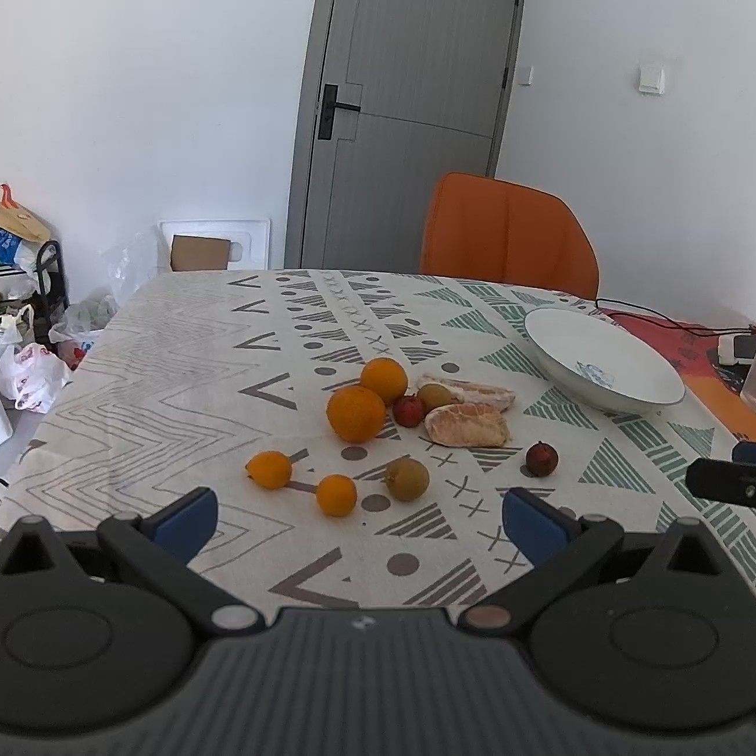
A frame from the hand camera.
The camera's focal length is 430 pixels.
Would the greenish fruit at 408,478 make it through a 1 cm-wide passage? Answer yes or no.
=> no
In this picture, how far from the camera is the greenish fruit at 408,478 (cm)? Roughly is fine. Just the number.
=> 26
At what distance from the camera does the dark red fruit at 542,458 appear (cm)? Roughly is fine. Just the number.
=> 29
